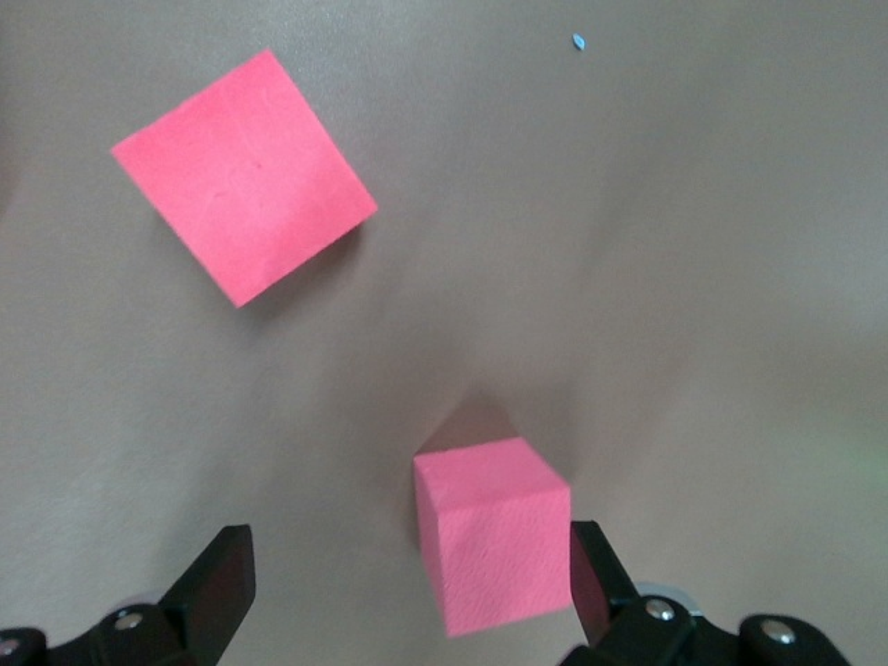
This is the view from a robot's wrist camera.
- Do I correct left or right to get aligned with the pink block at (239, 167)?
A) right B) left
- B
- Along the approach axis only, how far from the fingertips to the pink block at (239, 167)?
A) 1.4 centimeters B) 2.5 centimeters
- B
